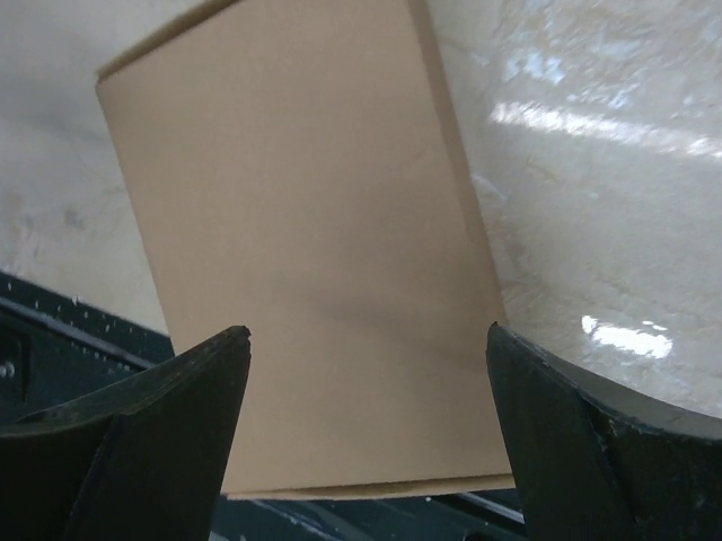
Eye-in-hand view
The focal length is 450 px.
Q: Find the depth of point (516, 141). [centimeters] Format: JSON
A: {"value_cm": 23.6}
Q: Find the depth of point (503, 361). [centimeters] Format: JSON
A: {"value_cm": 12.7}
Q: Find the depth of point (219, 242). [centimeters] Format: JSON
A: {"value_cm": 23.6}
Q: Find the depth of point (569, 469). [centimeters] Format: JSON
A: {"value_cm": 8.6}
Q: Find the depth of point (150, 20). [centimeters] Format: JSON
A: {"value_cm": 30.3}
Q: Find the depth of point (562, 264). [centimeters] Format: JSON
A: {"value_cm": 24.0}
